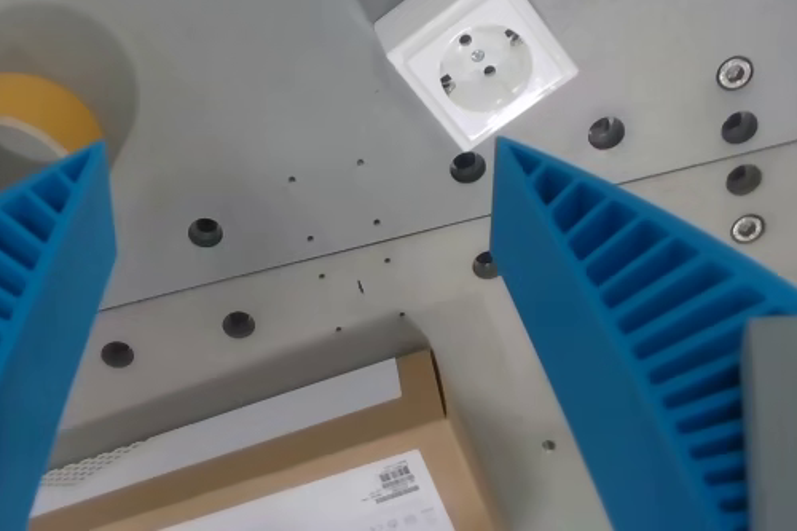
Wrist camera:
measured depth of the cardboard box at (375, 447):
49.2 cm
